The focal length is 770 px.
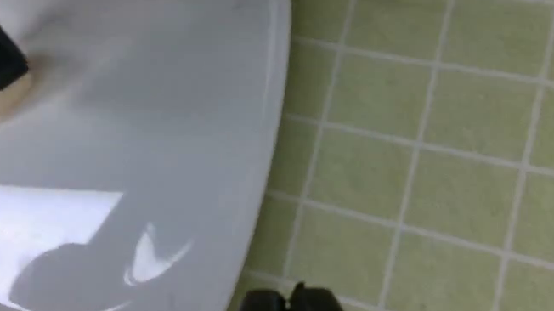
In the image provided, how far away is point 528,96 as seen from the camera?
35.4 cm

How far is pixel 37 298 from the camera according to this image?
1.313 ft

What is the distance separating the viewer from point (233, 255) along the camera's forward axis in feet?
1.18

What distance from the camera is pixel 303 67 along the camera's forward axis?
390mm

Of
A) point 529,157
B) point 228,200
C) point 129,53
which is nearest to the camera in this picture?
point 529,157

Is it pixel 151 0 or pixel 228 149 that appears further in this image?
pixel 151 0

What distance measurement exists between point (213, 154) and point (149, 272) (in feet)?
0.22

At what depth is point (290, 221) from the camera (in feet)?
1.23

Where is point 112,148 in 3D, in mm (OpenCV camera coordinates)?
(-87, -4, 405)

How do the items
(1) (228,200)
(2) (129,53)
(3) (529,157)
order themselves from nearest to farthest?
(3) (529,157) → (1) (228,200) → (2) (129,53)

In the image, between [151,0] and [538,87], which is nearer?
[538,87]

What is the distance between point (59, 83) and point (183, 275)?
132 mm

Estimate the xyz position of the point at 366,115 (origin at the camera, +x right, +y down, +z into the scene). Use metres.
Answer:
(0.043, -0.020, 0.374)

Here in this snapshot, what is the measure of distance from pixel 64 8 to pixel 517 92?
9.77 inches

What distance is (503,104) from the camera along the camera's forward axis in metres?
0.36

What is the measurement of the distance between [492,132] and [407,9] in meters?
0.07

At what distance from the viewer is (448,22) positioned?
0.37m

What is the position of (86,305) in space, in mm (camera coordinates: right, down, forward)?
(-97, 76, 391)

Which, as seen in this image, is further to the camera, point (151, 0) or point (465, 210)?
point (151, 0)

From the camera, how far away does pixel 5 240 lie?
1.355 feet

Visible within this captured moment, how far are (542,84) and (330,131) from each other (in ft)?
0.33

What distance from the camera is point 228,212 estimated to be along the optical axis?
37.7cm

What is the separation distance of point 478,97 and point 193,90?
14.2 centimetres
